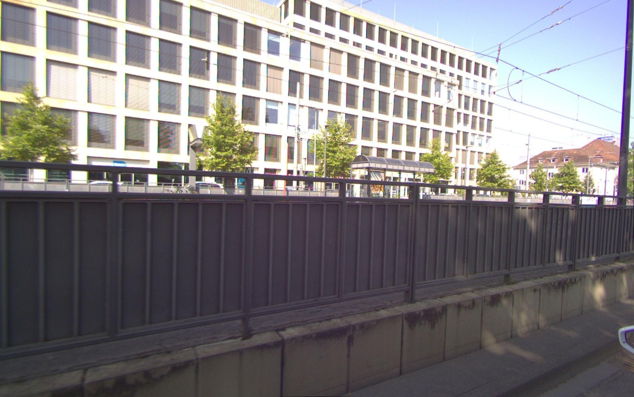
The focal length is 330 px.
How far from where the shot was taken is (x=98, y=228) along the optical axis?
9.82m

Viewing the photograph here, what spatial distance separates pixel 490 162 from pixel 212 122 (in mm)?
38280

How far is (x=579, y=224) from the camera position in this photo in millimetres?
4232

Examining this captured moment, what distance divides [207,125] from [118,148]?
937 cm

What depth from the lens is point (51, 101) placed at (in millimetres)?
26919

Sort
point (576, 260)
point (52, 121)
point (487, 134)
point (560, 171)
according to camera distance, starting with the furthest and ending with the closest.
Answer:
point (487, 134) → point (560, 171) → point (52, 121) → point (576, 260)

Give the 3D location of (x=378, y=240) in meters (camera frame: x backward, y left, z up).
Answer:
(-2.54, -0.46, -0.30)

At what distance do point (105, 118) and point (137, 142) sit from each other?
10.3 ft

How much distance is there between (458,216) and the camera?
18280mm

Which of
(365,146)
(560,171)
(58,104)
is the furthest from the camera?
(560,171)

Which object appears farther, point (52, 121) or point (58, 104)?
point (58, 104)

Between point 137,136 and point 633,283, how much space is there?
113ft

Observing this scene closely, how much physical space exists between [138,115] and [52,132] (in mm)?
9200

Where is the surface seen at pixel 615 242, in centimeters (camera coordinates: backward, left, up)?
(-489, -446, -60)

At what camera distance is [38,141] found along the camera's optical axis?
70.1ft

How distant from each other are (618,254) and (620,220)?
0.50m

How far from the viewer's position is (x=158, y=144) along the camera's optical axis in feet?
103

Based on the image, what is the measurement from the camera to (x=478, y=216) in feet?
63.2

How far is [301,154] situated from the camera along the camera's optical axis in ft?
128

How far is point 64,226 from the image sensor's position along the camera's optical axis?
9395mm

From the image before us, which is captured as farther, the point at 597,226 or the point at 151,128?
the point at 151,128

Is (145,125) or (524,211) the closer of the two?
(524,211)

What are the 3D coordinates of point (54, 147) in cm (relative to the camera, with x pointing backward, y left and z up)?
(-2151, 1749, 343)
